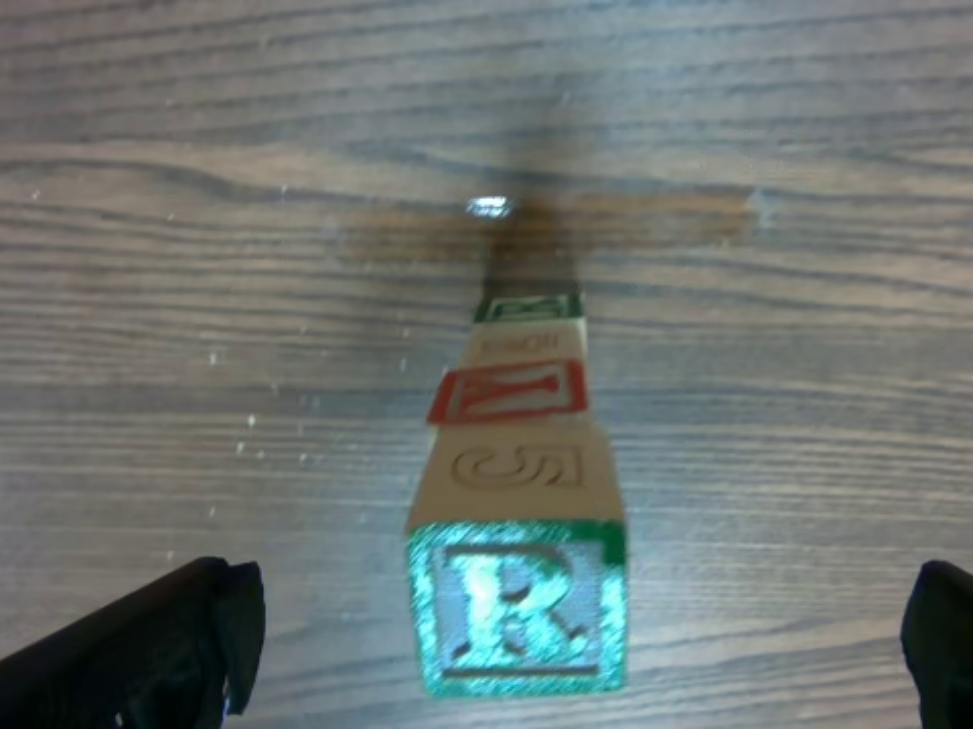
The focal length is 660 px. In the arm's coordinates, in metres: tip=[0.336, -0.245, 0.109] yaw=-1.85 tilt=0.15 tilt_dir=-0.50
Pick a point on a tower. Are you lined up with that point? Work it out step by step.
Tower: at (513, 487)
Going straight down, the gripper lands at: (552, 599)
Error right in the image ~ -0.005 m
Error up in the image ~ 0.015 m
Image right, in the arm's axes = (cos(yaw), sin(yaw)) = (cos(-1.85), sin(-1.85)) = (-0.276, -0.961)
Image up, in the arm's axes = (-sin(yaw), cos(yaw)) = (0.961, -0.276)
Move = error right * image right + error up * image up = -0.005 * (-0.276, -0.961) + 0.015 * (0.961, -0.276) = (0.016, 0.001) m
New position = tip + move = (0.336, -0.245) + (0.016, 0.001) = (0.352, -0.244) m
Distance to move = sqrt(0.016**2 + 0.001**2) = 0.016 m
Lined up (within 0.02 m)? 0.016 < 0.02, so yes
